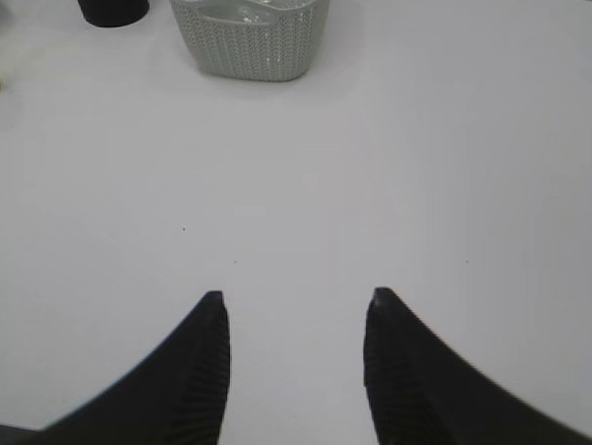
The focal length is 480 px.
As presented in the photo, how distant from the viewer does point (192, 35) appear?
46.8 cm

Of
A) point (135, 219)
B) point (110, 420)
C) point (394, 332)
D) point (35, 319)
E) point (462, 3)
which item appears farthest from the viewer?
point (462, 3)

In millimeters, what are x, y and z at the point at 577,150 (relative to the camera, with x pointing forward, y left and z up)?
(448, -262, 67)

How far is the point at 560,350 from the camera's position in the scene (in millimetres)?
342

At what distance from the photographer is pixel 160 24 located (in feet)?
1.860

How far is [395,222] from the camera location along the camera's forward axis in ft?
1.327

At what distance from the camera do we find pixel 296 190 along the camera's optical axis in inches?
16.69

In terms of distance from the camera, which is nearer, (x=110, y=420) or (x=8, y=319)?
(x=110, y=420)

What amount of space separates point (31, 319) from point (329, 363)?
21.8 centimetres

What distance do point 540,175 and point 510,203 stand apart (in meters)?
0.045

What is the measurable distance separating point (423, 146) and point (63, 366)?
34.7cm

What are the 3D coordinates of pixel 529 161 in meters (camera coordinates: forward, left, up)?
(0.440, -0.213, 0.055)

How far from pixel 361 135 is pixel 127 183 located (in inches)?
8.68

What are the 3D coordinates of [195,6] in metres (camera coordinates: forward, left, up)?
(0.434, 0.092, 0.196)

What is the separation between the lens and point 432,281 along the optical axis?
1.226 ft

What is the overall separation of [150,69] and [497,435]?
1.735ft

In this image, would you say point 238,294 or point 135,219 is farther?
point 135,219

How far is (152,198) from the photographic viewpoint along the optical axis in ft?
1.377

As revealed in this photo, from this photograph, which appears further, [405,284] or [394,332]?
[405,284]

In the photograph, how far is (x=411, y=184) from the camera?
427 millimetres

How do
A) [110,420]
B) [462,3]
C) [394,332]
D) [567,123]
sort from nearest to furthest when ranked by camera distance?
[110,420] < [394,332] < [567,123] < [462,3]

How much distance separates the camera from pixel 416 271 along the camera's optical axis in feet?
1.240

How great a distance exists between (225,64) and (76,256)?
238 millimetres
